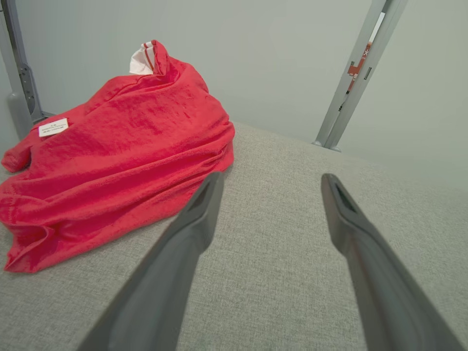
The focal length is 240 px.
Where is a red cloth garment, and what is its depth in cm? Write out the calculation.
Pixel: (116, 172)
Edges: (13, 236), (209, 94)
Apparent span = √((209 − 13)² + (236 − 94)²) = 242 px
True span ≈ 22.8 cm
Depth = focal length × true span ÷ apparent span = 240 × 22.8 ÷ 242 = 22.6 cm
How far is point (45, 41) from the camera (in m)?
0.68
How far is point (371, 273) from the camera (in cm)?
6.3
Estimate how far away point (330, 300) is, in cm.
20.8
